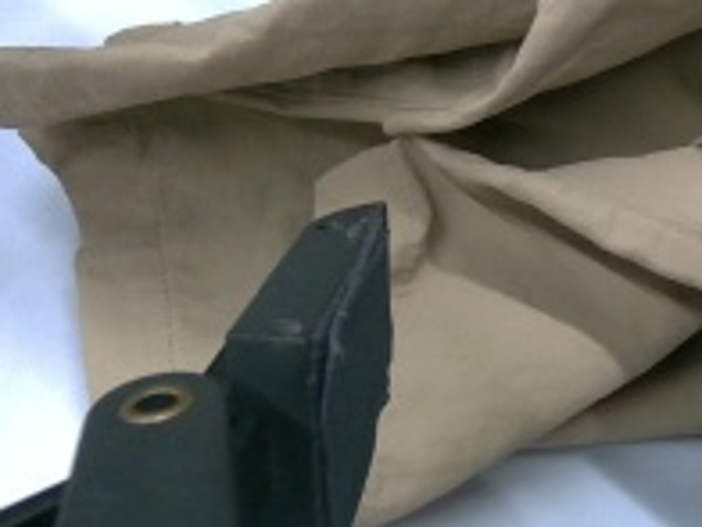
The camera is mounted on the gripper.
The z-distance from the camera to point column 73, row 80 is 166 mm.
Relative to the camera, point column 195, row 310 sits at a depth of 199 mm.
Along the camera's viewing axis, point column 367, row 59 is 159 mm out.
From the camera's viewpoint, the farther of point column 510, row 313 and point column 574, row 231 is point column 510, row 313.
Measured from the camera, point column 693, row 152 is 130 mm away.
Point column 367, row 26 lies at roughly 149 mm from the camera.
